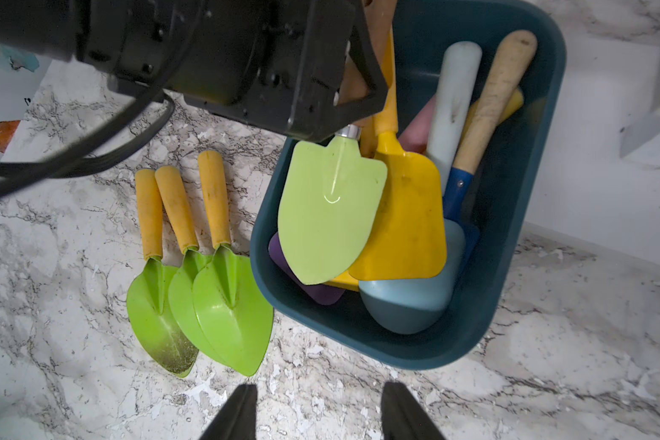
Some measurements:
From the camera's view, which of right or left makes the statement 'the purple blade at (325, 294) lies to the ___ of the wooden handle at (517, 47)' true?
Left
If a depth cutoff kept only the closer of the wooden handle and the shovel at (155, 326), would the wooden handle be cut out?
No
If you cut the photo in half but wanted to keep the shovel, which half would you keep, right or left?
Left
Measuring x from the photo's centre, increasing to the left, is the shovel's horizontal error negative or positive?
Positive
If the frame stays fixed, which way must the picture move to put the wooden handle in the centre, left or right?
Left
